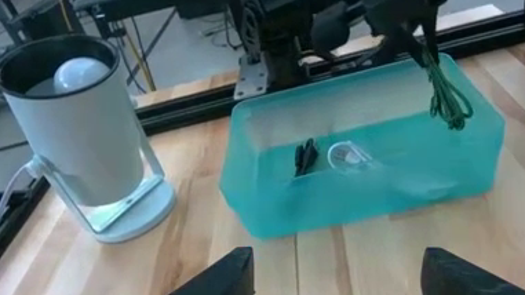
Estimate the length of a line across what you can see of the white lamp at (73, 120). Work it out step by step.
Actual span ≈ 26.9 cm
Endpoints: (41, 40), (121, 240)
Apparent span = √((121 − 41)² + (240 − 40)²) = 215 px
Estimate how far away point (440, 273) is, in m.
0.093
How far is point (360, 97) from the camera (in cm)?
61.7
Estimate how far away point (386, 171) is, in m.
0.482
